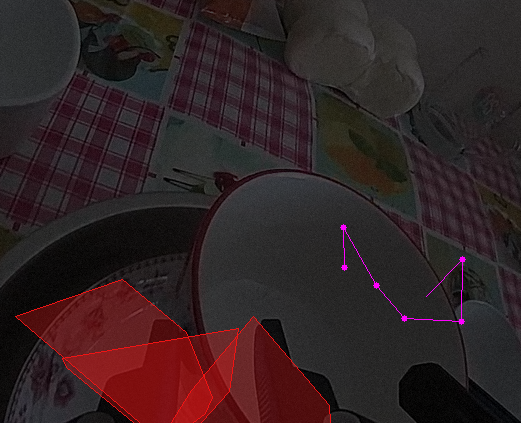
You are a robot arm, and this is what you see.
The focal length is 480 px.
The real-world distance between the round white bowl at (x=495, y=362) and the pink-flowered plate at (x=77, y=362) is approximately 296mm.
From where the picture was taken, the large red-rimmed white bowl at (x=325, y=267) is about 184mm away.
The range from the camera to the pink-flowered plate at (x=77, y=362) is 164mm.
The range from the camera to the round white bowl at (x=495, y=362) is 316mm.
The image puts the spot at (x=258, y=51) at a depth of 424mm.
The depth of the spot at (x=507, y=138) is 462mm.
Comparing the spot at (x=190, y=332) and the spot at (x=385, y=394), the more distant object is the spot at (x=385, y=394).
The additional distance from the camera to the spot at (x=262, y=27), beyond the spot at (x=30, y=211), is 186mm.
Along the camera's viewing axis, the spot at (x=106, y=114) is 291mm out.
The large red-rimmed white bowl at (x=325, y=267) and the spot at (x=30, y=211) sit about 154mm from each other.
